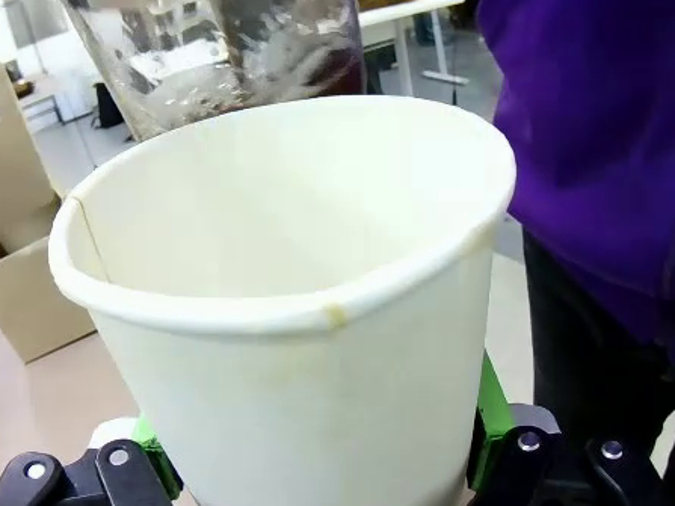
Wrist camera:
### Looking at this photo, what's the depth of the spot at pixel (468, 83)?
(A) 820 cm
(B) 553 cm
(C) 373 cm
(D) 252 cm
(C)

### Report the depth value at the spot at pixel (11, 20).
(A) 489 cm
(B) 297 cm
(A)

### The spot at pixel (373, 29) and the spot at pixel (88, 111): which one is nearer to the camera?
(A) the spot at pixel (373, 29)
(B) the spot at pixel (88, 111)
(A)

### If I'm looking through this camera, how far away is the spot at pixel (41, 345)?
(A) 56 cm
(B) 28 cm
(C) 40 cm
(D) 20 cm
(C)

### Camera distance of the spot at pixel (18, 376)?
(A) 54 cm
(B) 38 cm
(B)

### How far off is the spot at pixel (32, 308) from whoever took this picture?
(A) 38 cm
(B) 59 cm
(A)

